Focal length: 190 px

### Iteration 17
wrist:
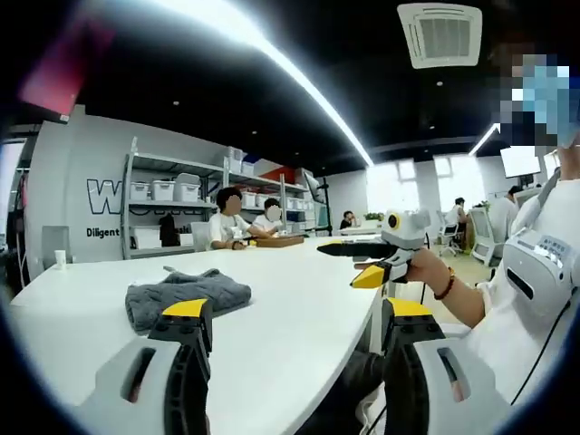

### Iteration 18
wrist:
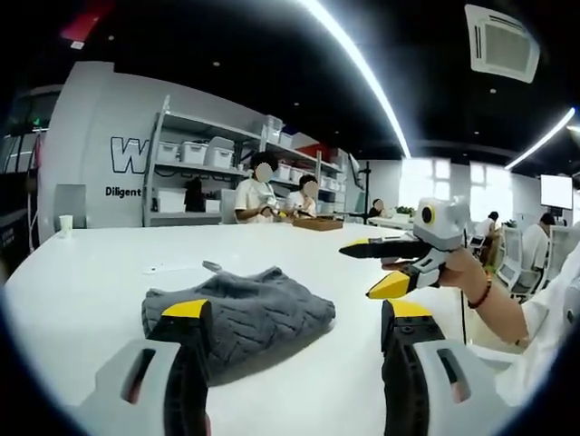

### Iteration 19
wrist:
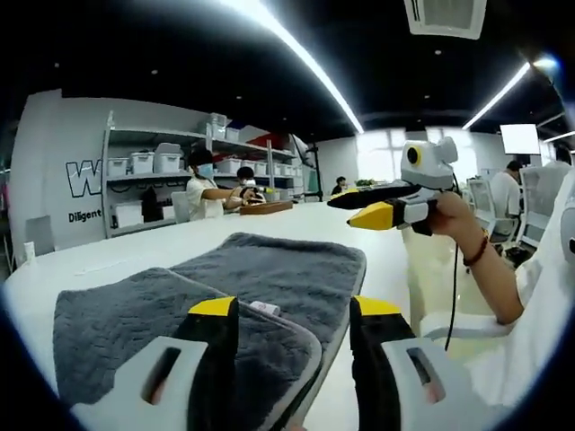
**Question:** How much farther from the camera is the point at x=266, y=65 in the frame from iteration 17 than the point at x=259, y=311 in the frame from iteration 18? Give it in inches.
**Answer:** 63.0 inches

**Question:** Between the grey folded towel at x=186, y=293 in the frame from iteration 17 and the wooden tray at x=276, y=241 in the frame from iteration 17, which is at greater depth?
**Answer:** the wooden tray

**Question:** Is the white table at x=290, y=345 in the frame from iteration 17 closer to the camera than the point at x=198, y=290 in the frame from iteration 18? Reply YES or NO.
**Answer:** YES

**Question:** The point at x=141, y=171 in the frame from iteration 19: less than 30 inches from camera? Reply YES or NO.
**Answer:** NO

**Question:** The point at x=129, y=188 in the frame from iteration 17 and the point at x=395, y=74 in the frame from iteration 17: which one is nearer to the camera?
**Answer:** the point at x=129, y=188 in the frame from iteration 17

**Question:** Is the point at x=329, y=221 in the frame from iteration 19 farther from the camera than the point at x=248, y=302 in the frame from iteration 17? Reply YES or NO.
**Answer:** YES

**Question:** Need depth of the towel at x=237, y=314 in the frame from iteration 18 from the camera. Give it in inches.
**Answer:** 7.3 inches

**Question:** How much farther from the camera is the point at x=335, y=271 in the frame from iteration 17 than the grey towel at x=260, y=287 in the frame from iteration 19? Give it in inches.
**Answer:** 13.9 inches

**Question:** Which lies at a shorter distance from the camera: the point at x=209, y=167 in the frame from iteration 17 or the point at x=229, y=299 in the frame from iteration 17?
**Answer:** the point at x=229, y=299 in the frame from iteration 17

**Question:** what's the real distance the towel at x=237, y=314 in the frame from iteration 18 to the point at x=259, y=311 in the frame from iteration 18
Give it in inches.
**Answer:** 1.1 inches

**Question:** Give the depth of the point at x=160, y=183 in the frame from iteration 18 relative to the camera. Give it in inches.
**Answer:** 83.8 inches

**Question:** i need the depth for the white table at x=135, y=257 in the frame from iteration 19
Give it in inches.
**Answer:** 15.1 inches

